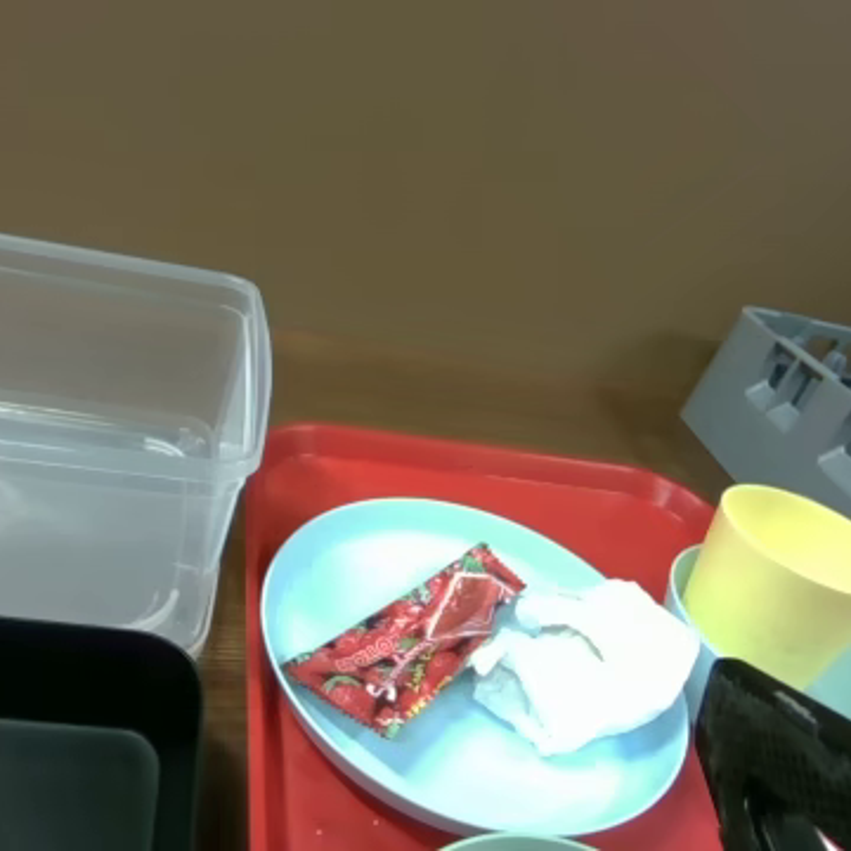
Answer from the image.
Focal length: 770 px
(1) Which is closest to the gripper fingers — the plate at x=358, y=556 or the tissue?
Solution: the tissue
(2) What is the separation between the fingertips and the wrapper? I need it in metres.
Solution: roughly 0.239 m
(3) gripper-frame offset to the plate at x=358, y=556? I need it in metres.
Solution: right 0.013 m, down 0.154 m and forward 0.245 m
